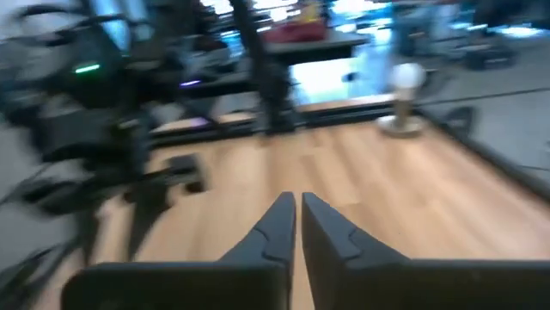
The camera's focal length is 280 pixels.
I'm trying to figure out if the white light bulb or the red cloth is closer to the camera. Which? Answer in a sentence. It looks like the white light bulb is nearer.
